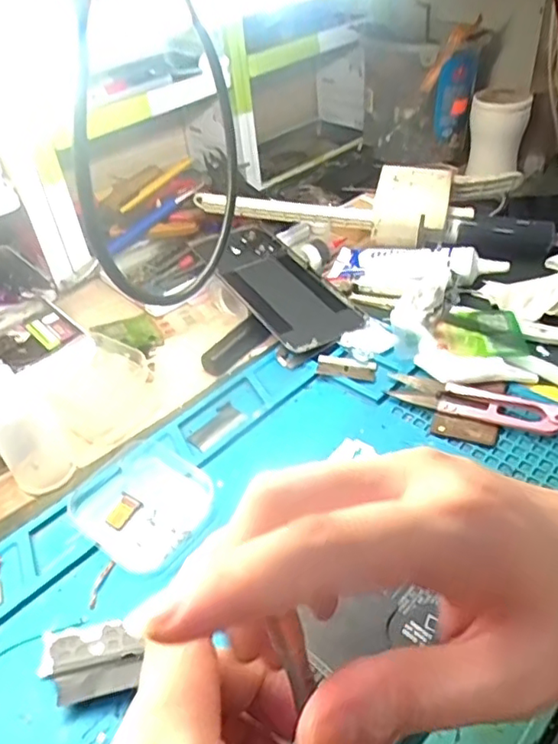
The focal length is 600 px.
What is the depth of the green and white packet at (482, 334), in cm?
41.4
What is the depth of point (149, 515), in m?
0.320
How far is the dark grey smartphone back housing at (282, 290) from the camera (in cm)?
46.5
